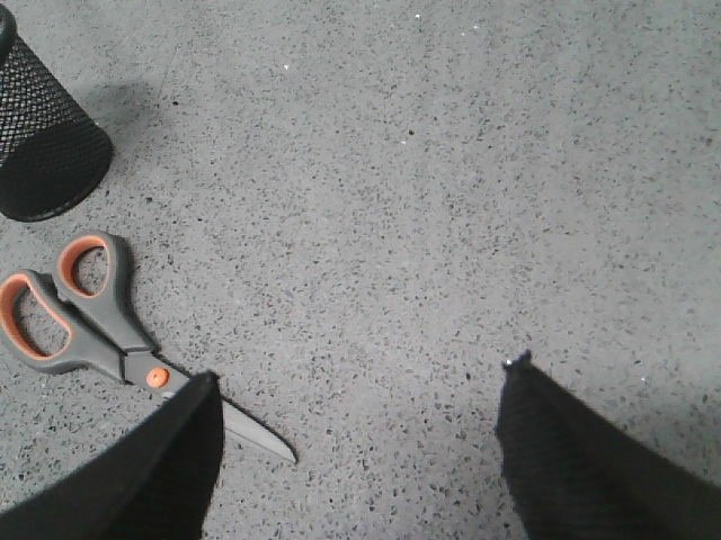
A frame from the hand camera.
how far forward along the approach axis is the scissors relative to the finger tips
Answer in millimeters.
157 mm
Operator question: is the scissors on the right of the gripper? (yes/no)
no
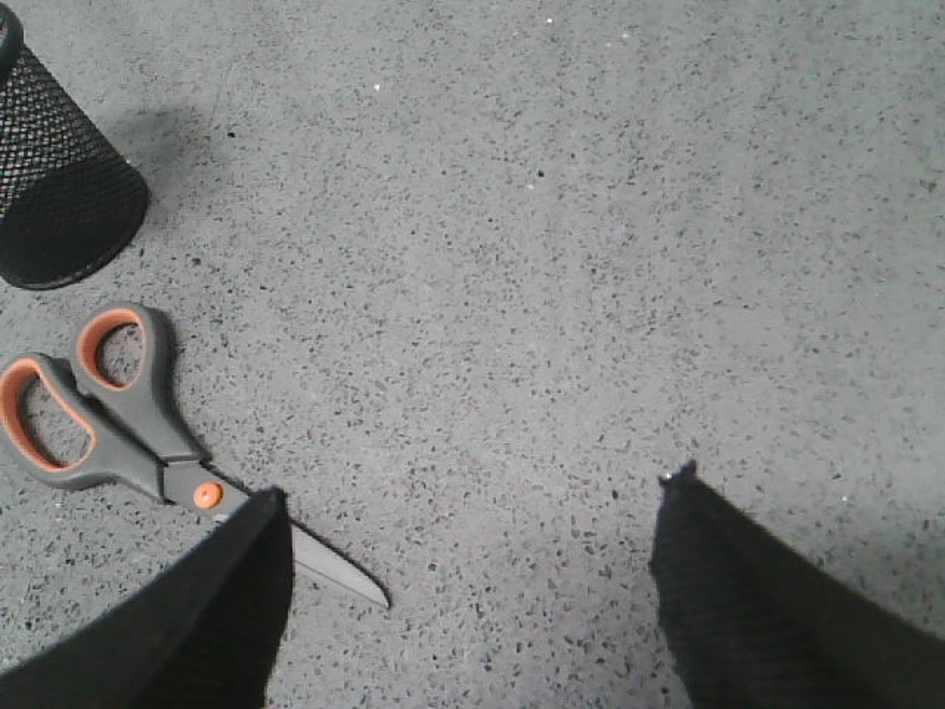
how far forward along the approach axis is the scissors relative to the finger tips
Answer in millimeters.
157 mm
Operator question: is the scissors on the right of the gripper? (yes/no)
no
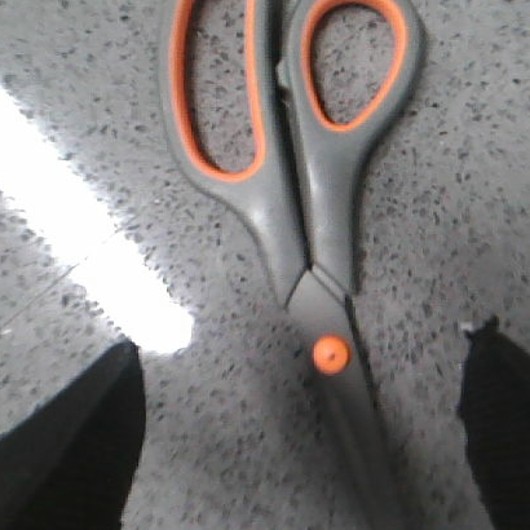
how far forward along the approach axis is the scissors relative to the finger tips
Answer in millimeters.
73 mm
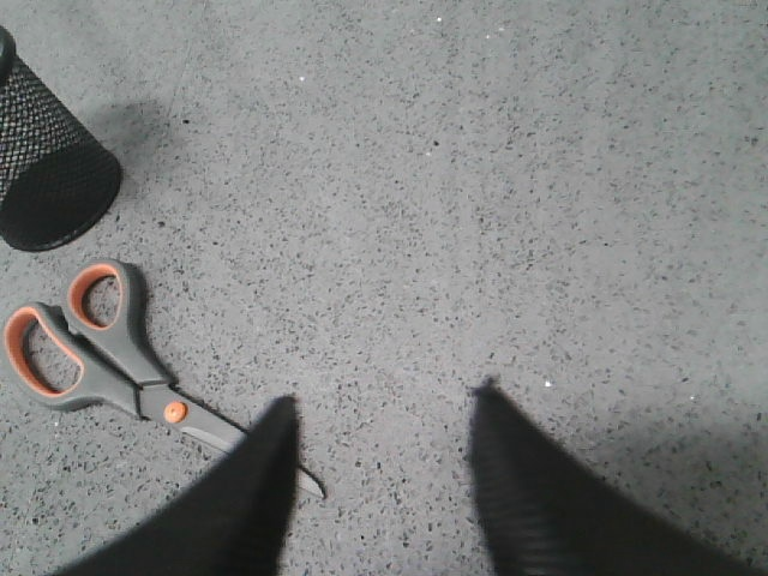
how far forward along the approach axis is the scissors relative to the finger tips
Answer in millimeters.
159 mm
